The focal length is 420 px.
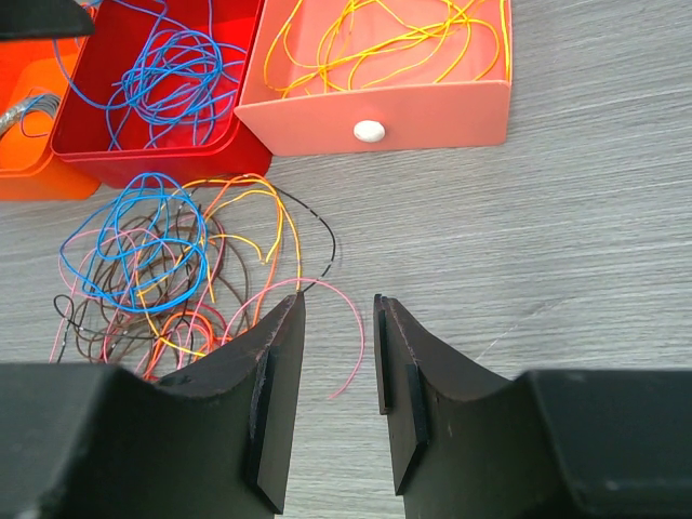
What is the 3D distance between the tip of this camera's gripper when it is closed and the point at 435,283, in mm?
148

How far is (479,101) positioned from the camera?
0.837 feet

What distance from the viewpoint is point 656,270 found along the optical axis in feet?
0.809

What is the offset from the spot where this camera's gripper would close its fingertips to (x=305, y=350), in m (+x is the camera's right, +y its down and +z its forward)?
(-0.027, 0.046, 0.147)

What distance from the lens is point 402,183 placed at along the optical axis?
1.028 ft

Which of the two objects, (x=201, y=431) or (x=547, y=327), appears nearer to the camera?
(x=201, y=431)

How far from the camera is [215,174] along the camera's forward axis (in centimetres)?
34.3

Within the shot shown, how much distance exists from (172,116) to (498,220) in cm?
31.6

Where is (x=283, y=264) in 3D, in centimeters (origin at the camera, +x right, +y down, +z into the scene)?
(-4.8, 0.4, 32.2)

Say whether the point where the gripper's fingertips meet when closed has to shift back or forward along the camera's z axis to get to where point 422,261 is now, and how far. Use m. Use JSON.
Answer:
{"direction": "forward", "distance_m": 0.142}

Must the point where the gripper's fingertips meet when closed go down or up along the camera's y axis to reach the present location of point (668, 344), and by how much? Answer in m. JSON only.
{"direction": "down", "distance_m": 0.030}

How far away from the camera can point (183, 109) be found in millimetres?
402

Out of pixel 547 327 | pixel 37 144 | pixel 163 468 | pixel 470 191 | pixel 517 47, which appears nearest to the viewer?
pixel 163 468

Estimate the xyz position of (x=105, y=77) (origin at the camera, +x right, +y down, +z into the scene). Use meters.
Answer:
(-0.234, -0.176, 0.405)

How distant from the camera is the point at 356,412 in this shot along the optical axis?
274mm

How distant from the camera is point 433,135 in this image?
297 mm

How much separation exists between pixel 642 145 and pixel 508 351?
0.160 metres

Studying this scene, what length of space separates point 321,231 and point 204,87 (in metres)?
0.200

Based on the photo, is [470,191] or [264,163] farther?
[264,163]

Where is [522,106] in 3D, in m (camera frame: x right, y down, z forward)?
(0.126, -0.110, 0.303)

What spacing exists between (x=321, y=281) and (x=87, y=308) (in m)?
0.219

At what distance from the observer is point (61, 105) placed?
0.368 metres

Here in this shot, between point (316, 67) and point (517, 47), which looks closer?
point (517, 47)

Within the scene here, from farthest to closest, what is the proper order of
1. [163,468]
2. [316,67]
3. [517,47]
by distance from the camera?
[316,67], [517,47], [163,468]

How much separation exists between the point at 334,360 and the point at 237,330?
0.081m

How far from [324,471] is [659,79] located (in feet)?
1.112

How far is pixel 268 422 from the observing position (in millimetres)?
84
